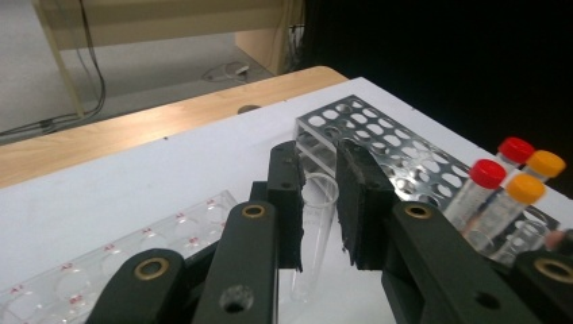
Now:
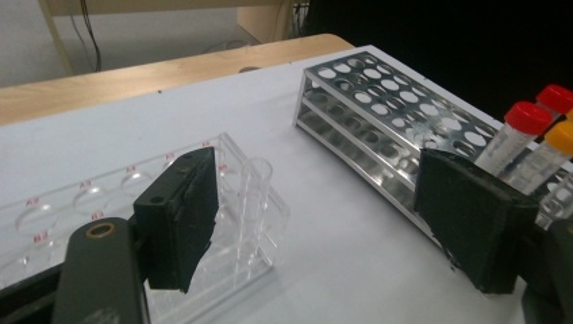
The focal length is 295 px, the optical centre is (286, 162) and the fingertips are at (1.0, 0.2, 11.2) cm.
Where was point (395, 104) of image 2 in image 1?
[379, 149]
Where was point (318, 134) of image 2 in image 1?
[308, 173]
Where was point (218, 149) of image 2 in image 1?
[221, 205]
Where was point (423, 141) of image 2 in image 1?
[404, 185]
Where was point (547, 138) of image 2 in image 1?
[506, 188]
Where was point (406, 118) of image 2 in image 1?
[388, 163]
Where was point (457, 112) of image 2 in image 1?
[437, 153]
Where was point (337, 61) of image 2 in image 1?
[326, 107]
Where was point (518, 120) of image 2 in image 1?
[477, 176]
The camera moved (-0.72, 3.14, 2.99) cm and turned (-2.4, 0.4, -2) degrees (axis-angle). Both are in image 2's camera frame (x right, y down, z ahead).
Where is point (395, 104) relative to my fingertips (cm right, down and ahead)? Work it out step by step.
In image 1: (379, 149)
Lens distortion: small
Corrected for the turn = (379, 149) rotated by (2.4, -0.4, 2) degrees = (378, 140)
Shift in y = 140 - 104 = 36 px
Pixels from centre = 140 - 162 = -22 px
Depth = (focal length × move down - pixels from centre × move ahead) / shift = (295 × 3.14 - (-22) × 2.99) / 36 = (926.3 - (-65.78)) / 36 = 992.08 / 36 = 27.6 cm
Right of the camera = (x - centre x) × depth / focal length = (395 - 286) × 27.6 / 295 = 10.2 cm
Down from the camera = (y - centre y) × depth / focal length = (104 - 162) × 27.6 / 295 = -5.4 cm
From the fingertips = (right, down, depth) - fingertips = (10.2, -5.4, 27.6) - (1.0, 0.2, 11.2) = (9.2, -5.6, 16.4) cm
Is that point where the fingertips would close? no
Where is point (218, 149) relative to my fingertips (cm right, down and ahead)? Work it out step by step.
In image 1: (221, 205)
Lens distortion: small
Corrected for the turn = (221, 205) rotated by (2.4, -0.4, 2) degrees = (218, 190)
Shift in y = 190 - 149 = 41 px
Pixels from centre = 190 - 162 = 28 px
Depth = (focal length × move down - pixels from centre × move ahead) / shift = (295 × 3.14 - 28 × 2.99) / 41 = (926.3 - 83.72) / 41 = 842.58 / 41 = 20.6 cm
Right of the camera = (x - centre x) × depth / focal length = (218 - 286) × 20.6 / 295 = -4.7 cm
Down from the camera = (y - centre y) × depth / focal length = (149 - 162) × 20.6 / 295 = -0.9 cm
From the fingertips = (right, down, depth) - fingertips = (-4.7, -0.9, 20.6) - (1.0, 0.2, 11.2) = (-5.7, -1.1, 9.4) cm
Is that point where the fingertips would close? no
